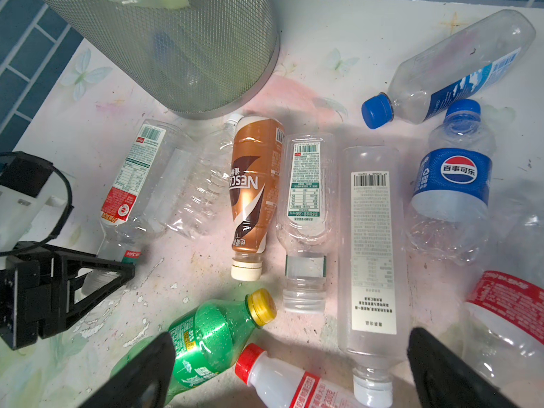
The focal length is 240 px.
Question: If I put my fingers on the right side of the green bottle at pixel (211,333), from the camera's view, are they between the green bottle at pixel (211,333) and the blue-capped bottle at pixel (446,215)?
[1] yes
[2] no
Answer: [1]

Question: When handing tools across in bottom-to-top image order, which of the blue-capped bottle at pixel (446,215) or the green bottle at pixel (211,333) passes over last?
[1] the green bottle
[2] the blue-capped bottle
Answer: [2]

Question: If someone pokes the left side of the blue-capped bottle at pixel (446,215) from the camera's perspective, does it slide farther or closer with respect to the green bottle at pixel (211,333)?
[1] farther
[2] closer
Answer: [1]

